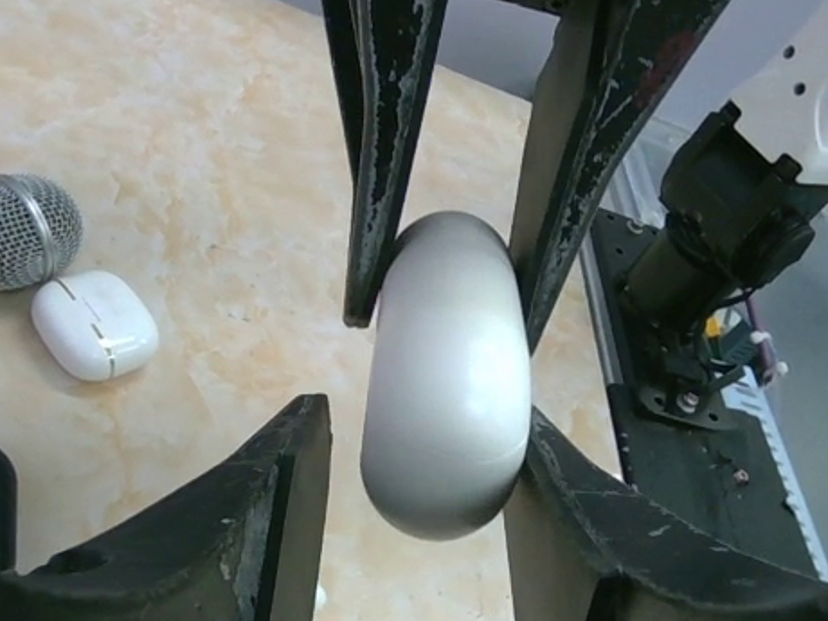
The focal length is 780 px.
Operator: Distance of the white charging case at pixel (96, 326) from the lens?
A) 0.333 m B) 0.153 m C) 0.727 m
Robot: A
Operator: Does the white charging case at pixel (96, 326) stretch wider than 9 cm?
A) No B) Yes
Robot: A
